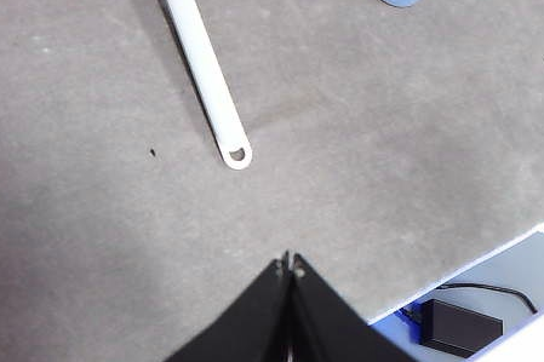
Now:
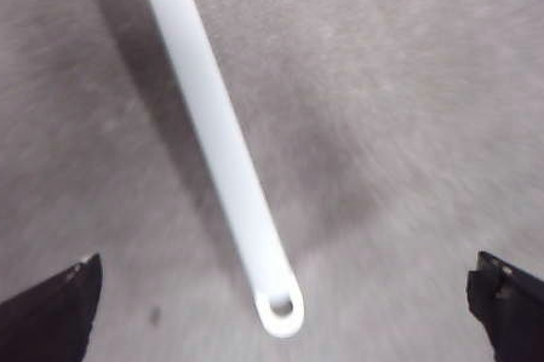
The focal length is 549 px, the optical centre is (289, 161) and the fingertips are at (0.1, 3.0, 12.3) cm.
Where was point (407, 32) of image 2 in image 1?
[315, 21]
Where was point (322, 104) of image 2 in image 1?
[263, 51]
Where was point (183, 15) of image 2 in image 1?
out of view
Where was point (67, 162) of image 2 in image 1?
[96, 59]
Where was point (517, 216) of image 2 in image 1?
[386, 127]
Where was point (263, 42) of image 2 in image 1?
[225, 13]
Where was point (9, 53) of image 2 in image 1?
out of view
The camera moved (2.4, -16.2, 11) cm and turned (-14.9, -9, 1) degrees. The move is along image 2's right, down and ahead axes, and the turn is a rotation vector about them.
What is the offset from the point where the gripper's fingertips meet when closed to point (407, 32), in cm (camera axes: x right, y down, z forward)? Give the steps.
Match in image 1: (315, 21)
Lens distortion: small
With the camera's turn undone = (315, 21) rotated by (14.9, 9, -1) degrees = (407, -153)
Parallax in y = -153 − 32 = -185 px
Pixels from centre = -153 − 161 = -314 px
Depth = (focal length × move down − pixels from centre × move ahead) ÷ parallax = (549 × (-16.2) − (-314) × 11) ÷ (-185) = (-8893.8 − (-3454)) ÷ (-185) = -5439.8 ÷ (-185) = 29.4 cm
Right of the camera = (x − centre x) × depth ÷ focal length = (407 − 289) × 29.4 ÷ 549 = 6.3 cm
Down from the camera = (y − centre y) × depth ÷ focal length = (32 − 161) × 29.4 ÷ 549 = -6.9 cm
Offset = (right, down, depth) − fingertips = (6.3, -6.9, 29.4) − (0.1, 3.0, 12.3) = (6.2, -9.9, 17.1) cm
Between the fingers? no
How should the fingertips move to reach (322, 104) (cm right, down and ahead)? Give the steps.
Match in image 1: (263, 51)
Lens distortion: small
With the camera's turn undone = (263, 51) rotated by (14.9, 9, -1) degrees = (348, -111)
Parallax in y = -111 − 104 = -215 px
Pixels from centre = -111 − 161 = -272 px
Depth = (focal length × move down − pixels from centre × move ahead) ÷ parallax = (549 × (-16.2) − (-272) × 11) ÷ (-215) = (-8893.8 − (-2992)) ÷ (-215) = -5901.8 ÷ (-215) = 27.5 cm
Right of the camera = (x − centre x) × depth ÷ focal length = (322 − 289) × 27.5 ÷ 549 = 1.7 cm
Down from the camera = (y − centre y) × depth ÷ focal length = (104 − 161) × 27.5 ÷ 549 = -2.9 cm
Offset = (right, down, depth) − fingertips = (1.7, -2.9, 27.5) − (0.1, 3.0, 12.3) = (1.6, -5.9, 15.2) cm
Between the fingers? no
